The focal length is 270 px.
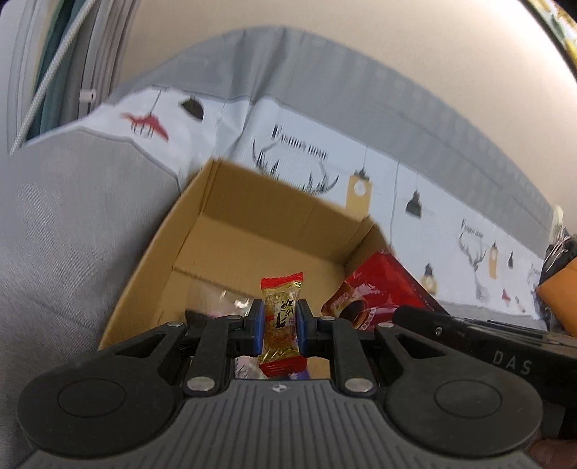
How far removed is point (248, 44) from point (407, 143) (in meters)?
0.47

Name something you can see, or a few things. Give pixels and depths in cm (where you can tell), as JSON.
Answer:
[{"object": "open cardboard box", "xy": [231, 224], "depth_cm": 42.7}, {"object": "orange cushion", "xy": [563, 289]}, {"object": "red packet", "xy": [375, 289], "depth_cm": 19.5}]

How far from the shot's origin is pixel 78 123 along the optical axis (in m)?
0.24

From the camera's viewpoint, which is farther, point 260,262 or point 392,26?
point 392,26

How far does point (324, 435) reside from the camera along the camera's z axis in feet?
0.14

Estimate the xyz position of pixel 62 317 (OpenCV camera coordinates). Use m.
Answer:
(-0.132, 0.045, 0.117)

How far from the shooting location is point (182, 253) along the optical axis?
33.8 centimetres

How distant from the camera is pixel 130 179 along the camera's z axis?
227 mm

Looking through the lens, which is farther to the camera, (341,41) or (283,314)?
(341,41)

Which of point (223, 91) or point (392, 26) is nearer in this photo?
point (223, 91)

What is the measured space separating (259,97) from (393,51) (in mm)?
499

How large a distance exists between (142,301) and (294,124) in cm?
45.2

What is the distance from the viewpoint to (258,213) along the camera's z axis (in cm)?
41.8

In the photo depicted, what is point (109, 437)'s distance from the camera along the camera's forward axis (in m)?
0.03

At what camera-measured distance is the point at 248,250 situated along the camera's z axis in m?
0.40

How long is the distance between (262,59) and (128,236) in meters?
0.52

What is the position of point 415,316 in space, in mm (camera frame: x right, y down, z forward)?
(82, 46, 147)

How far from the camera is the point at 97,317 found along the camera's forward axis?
0.463 feet
